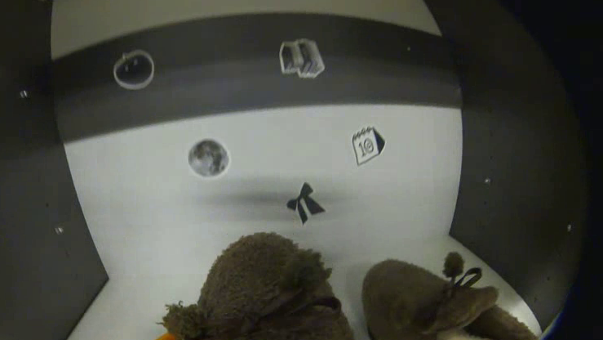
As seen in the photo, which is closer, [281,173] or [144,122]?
[144,122]

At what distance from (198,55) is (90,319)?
12.59 inches

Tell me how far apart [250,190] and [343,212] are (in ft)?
0.356

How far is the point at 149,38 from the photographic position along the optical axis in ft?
0.623

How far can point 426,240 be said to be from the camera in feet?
1.090

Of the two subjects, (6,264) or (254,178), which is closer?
(6,264)

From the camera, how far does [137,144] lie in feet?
0.681

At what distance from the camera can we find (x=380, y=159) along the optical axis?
0.931 feet

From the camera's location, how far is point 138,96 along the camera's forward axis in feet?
0.653

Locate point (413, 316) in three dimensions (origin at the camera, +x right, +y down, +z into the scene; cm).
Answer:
(8.3, 9.8, 13.5)

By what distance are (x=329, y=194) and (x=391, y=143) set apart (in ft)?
0.321

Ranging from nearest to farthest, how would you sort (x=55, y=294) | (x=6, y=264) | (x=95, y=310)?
(x=6, y=264) < (x=55, y=294) < (x=95, y=310)

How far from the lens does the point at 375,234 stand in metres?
0.305

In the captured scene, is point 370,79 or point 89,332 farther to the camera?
point 370,79

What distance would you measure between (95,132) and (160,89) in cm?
8.2

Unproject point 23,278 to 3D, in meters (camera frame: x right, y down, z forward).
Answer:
(-0.201, 0.088, 0.092)

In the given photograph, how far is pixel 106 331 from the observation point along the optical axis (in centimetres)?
14.6

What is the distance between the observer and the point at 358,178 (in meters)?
0.280

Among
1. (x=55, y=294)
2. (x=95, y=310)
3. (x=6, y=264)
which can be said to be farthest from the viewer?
(x=95, y=310)

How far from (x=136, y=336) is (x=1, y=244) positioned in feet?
0.502

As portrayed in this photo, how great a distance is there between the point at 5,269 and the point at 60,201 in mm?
105

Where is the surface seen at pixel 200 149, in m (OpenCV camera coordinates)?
(-0.092, -0.023, 0.227)

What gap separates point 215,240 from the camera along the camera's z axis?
250 millimetres
